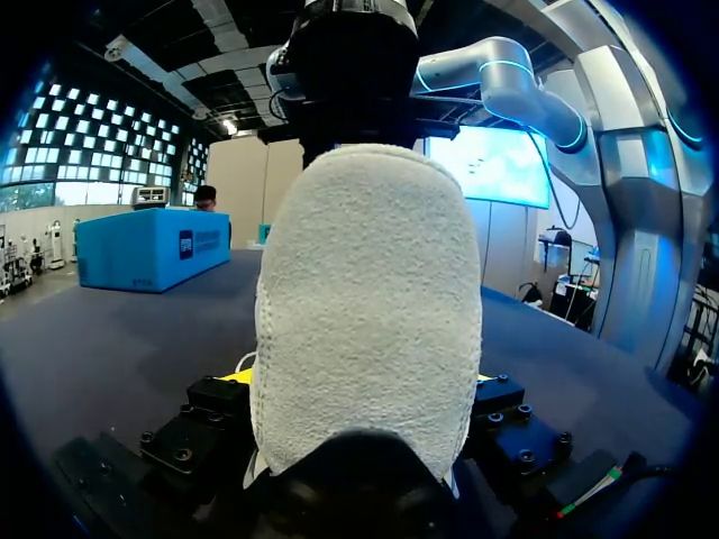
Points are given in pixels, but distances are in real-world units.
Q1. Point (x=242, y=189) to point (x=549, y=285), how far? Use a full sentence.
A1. Between point (x=242, y=189) and point (x=549, y=285), the distance is 12.1 ft.

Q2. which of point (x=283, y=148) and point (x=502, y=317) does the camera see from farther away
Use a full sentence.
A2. Of point (x=283, y=148) and point (x=502, y=317), the one farther from the camera is point (x=283, y=148).

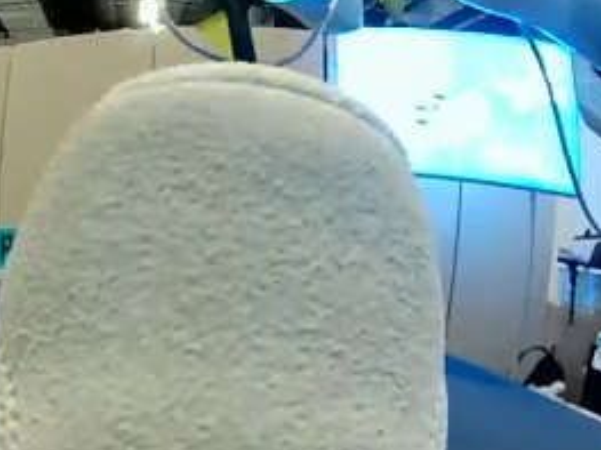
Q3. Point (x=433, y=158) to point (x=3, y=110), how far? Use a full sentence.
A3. Between point (x=433, y=158) and point (x=3, y=110), the distance is 6.7 ft.

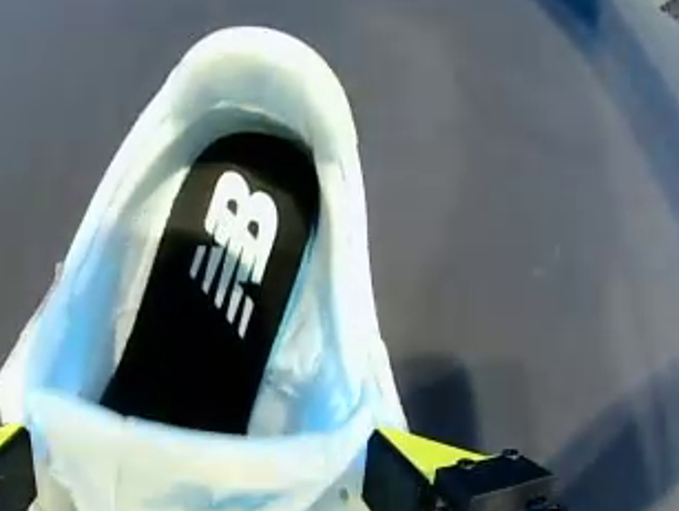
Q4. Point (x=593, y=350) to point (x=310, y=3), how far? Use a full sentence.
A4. Between point (x=593, y=350) and point (x=310, y=3), the distance is 0.9 ft.

